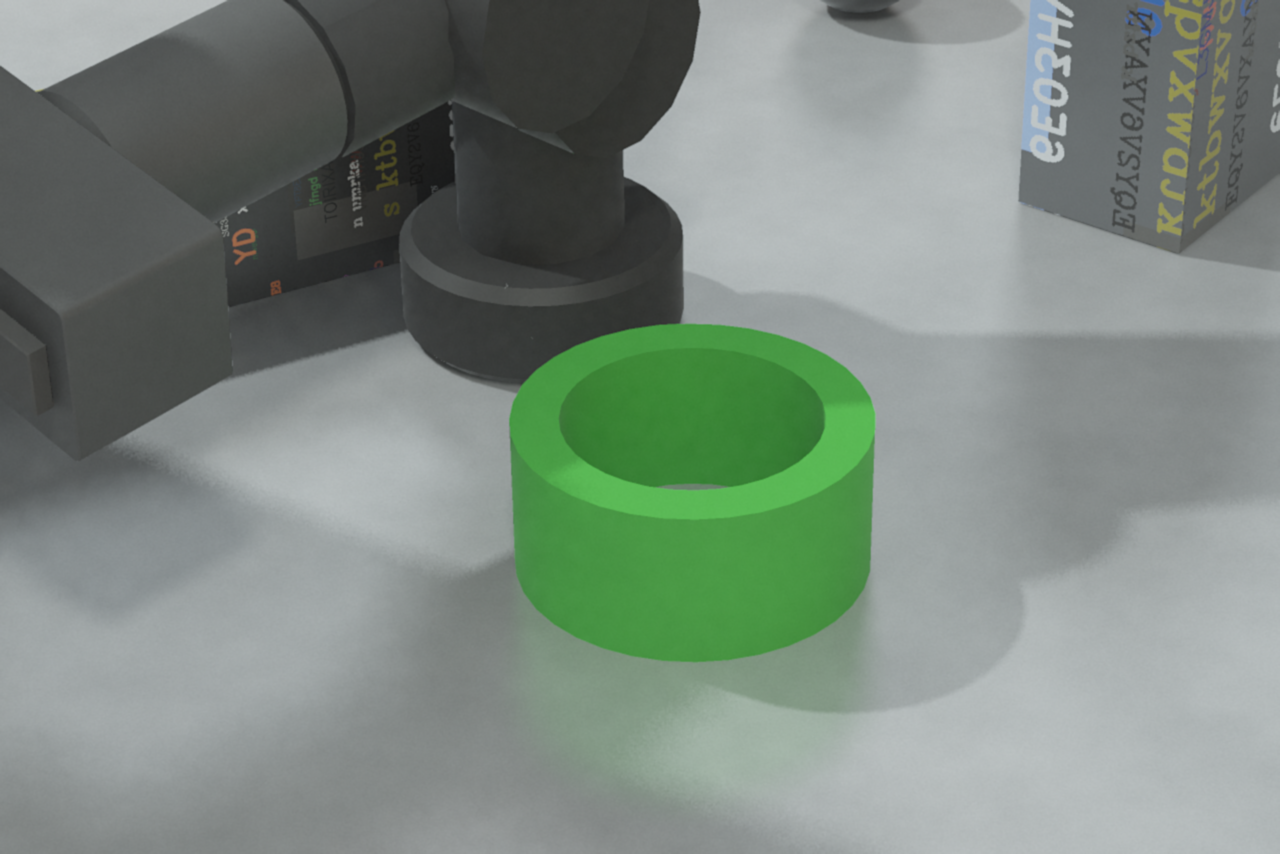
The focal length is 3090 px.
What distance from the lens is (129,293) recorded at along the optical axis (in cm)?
77.2

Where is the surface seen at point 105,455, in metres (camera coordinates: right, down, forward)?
(-0.165, 0.009, 0.952)

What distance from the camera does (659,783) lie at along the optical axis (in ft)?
2.67

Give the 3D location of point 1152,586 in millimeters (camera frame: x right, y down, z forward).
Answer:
(147, 46, 887)

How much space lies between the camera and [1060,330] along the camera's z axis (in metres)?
1.01

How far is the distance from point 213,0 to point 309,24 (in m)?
0.39

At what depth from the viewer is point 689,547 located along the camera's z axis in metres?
0.84

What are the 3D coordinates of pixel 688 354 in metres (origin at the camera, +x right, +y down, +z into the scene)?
(0.014, -0.021, 0.910)

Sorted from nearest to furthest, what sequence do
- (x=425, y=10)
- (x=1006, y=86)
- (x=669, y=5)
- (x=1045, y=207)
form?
1. (x=425, y=10)
2. (x=669, y=5)
3. (x=1045, y=207)
4. (x=1006, y=86)

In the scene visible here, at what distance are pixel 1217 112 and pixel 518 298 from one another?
252 millimetres

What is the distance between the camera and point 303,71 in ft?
2.79

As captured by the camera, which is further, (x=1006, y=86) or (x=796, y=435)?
(x=1006, y=86)

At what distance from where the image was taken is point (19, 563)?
90.3 cm

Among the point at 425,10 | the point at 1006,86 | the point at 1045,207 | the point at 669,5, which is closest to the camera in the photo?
the point at 425,10

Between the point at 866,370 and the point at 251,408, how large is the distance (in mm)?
196

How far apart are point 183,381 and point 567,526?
0.381ft

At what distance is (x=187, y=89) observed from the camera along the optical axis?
32.73 inches

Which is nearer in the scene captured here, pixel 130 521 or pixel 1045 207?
pixel 130 521

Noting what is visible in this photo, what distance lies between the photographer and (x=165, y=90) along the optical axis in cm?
82.9

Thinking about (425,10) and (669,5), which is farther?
(669,5)

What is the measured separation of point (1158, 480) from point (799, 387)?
120mm

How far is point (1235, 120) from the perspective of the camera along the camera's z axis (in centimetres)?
105.2

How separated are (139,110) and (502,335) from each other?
18.3cm
